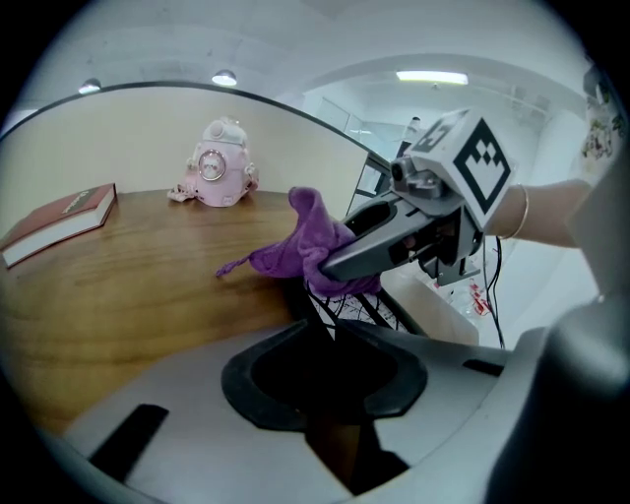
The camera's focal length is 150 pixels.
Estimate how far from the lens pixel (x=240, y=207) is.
28.4cm
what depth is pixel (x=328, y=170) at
52.0cm
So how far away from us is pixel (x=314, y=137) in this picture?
41.4cm
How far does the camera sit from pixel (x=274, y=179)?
42.9cm
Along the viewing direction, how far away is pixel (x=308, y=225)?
12.8cm
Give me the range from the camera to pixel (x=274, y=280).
15.2cm
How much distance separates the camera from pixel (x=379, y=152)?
282.9cm
